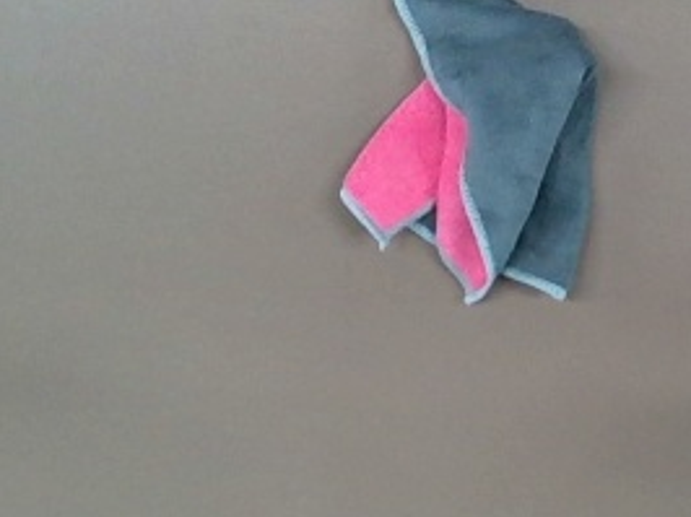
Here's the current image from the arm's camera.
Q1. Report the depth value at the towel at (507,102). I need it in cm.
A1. 52.0

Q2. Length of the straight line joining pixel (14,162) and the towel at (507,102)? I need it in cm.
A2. 28.4

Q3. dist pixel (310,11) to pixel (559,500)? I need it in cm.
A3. 32.2

